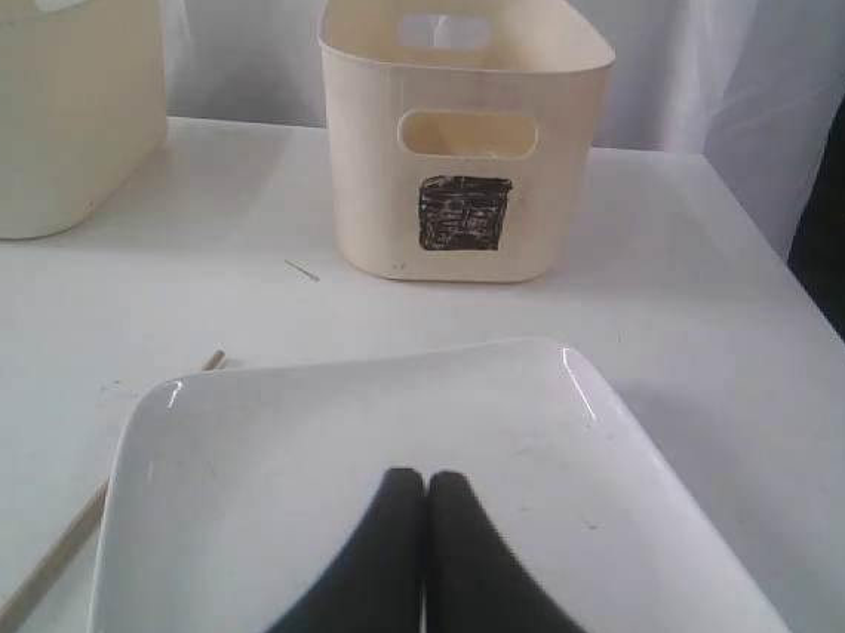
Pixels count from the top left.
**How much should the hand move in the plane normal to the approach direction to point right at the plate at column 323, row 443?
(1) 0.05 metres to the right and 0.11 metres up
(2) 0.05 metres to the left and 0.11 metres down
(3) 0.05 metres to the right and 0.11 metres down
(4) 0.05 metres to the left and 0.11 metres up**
(2) 0.05 metres to the left and 0.11 metres down

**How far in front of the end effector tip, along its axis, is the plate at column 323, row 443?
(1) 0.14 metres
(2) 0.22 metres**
(2) 0.22 metres

